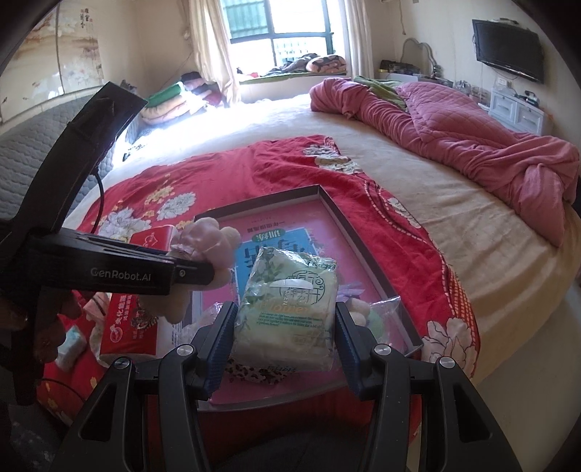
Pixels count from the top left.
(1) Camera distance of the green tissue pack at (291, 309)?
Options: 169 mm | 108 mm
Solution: 108 mm
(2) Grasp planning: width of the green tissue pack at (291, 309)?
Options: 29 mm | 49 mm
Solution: 49 mm
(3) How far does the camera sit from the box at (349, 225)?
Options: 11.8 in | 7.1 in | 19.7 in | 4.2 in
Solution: 11.8 in
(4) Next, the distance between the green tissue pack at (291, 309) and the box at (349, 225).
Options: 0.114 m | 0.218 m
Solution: 0.218 m
